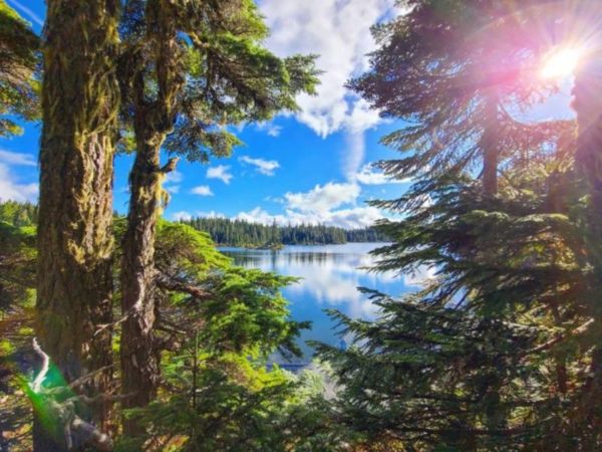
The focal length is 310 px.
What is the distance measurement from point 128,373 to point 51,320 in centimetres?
128

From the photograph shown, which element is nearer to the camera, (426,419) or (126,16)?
(426,419)

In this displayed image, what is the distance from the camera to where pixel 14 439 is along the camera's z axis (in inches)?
192

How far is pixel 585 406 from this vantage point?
2.22 metres

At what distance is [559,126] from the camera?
214 inches

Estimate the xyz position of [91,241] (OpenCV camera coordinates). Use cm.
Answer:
(-227, 17, 335)

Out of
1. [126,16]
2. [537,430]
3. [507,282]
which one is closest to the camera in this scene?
[537,430]

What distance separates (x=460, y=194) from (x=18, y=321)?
6.69 meters

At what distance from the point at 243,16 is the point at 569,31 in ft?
13.1

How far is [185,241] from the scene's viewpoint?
5137mm

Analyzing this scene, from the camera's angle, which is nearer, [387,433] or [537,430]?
[537,430]

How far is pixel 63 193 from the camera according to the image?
125 inches

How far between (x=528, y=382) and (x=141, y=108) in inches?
220

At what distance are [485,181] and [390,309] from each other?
4.07 meters

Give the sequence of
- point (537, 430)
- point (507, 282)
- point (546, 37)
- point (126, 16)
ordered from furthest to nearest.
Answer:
point (126, 16) → point (546, 37) → point (507, 282) → point (537, 430)

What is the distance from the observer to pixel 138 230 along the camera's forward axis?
13.2 feet

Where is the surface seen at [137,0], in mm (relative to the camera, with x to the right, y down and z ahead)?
(-2328, -3217, 4414)

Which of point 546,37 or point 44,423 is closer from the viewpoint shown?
point 44,423

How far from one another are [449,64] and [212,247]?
524 cm

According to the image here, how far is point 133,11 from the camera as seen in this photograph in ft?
14.8

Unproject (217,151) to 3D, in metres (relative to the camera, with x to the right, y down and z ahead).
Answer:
(-1.66, -1.48, 6.11)

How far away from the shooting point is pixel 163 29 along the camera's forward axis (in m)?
4.03

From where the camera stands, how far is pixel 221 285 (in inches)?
163
